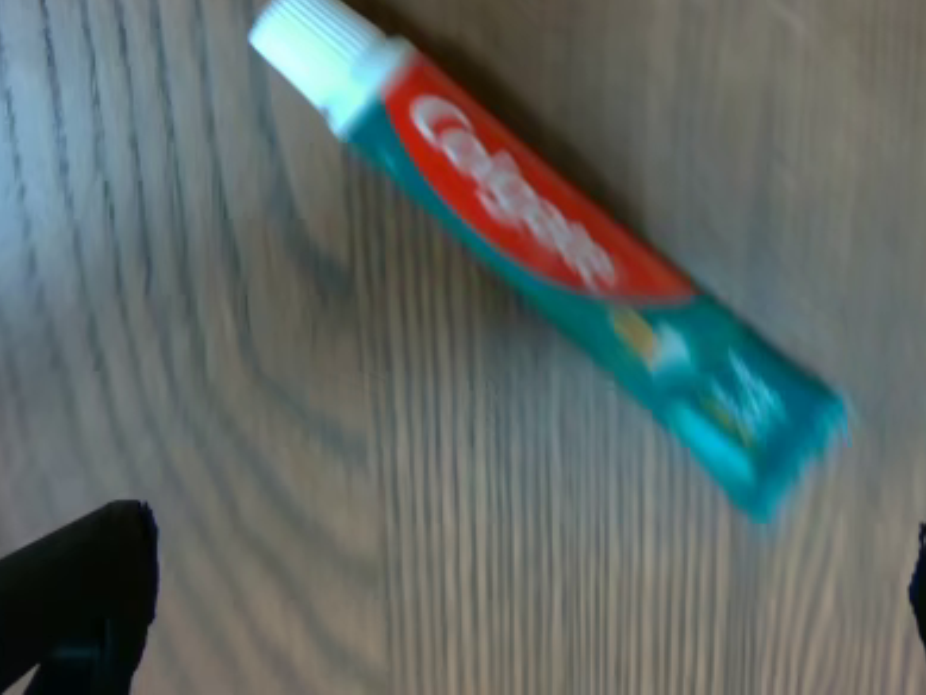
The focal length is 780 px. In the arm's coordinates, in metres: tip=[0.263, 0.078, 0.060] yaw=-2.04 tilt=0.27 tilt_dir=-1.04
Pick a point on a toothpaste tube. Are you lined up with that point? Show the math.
Toothpaste tube: pixel (746, 408)
Where the gripper would land: (486, 347)
Error right in the image ≈ 0.049 m
Error up in the image ≈ -0.006 m
Image right, in the arm's axes = (cos(yaw), sin(yaw)) = (cos(-2.04), sin(-2.04)) = (-0.452, -0.892)
Image up, in the arm's axes = (-sin(yaw), cos(yaw)) = (0.892, -0.452)
Move = error right × image right + error up × image up = 0.049 × (-0.452, -0.892) + (-0.006) × (0.892, -0.452) = (-0.028, -0.041) m
New position = tip + move = (0.263, 0.078) + (-0.028, -0.041) = (0.235, 0.037) m
Length of the move = √((-0.028)² + (-0.041)²) = 0.050 m
Lined up (within 0.02 m)? 0.050 ≥ 0.02, so no
